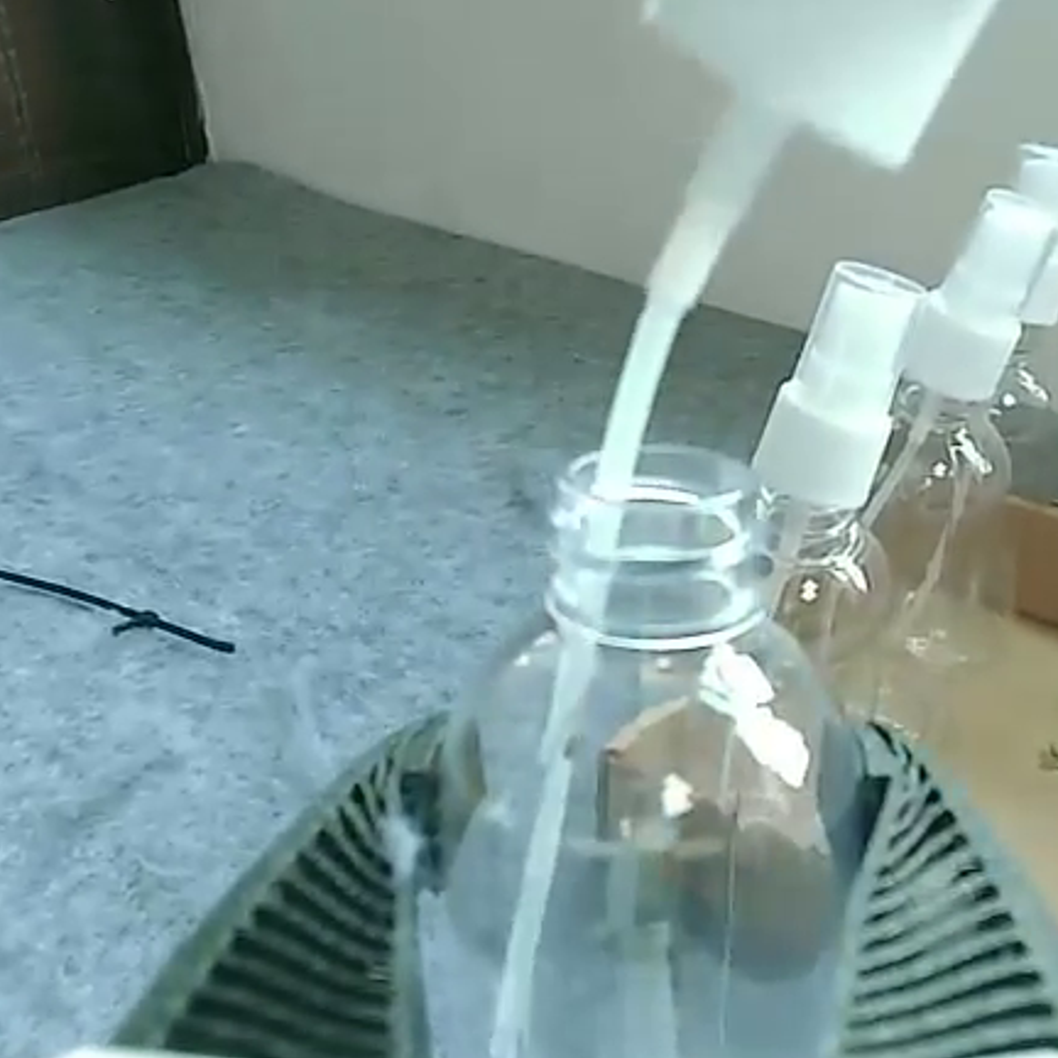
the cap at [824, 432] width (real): 17 mm
